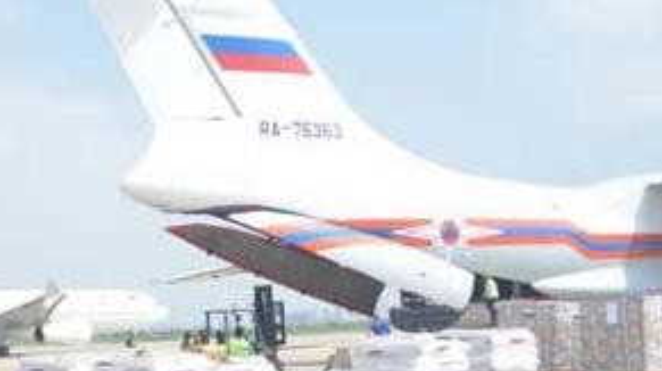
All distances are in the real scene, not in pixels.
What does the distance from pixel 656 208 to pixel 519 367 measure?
37.5 ft

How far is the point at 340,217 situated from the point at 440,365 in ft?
18.4

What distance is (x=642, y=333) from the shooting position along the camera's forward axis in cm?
1547

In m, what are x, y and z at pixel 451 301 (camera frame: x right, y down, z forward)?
(1.68, 1.62, 20.55)

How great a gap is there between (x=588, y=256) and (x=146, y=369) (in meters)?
13.1

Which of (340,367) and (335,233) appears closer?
(340,367)

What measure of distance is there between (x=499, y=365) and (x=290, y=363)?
16924mm

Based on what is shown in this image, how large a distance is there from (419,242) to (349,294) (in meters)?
1.20

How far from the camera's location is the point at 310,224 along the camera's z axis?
18.7 metres

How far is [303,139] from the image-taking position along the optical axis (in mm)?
18709

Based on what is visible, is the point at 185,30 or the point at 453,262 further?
the point at 453,262

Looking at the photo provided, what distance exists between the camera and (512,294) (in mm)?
23200

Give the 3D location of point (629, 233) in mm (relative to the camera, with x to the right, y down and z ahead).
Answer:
(4926, 787, 24285)

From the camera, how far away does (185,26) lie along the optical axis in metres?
17.3

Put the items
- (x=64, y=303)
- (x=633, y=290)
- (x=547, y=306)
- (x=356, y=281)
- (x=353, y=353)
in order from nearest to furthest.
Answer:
(x=353, y=353)
(x=547, y=306)
(x=356, y=281)
(x=633, y=290)
(x=64, y=303)

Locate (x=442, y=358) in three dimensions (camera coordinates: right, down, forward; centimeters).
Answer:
(104, 161, 1371)

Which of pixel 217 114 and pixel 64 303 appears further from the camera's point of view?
pixel 64 303

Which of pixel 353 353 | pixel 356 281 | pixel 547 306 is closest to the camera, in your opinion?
pixel 353 353

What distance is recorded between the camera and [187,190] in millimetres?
17273

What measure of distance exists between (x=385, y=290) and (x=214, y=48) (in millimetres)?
4581

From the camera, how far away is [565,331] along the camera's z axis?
16.4 meters

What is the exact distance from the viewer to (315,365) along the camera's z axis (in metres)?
29.2

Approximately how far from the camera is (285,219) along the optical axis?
18507 millimetres
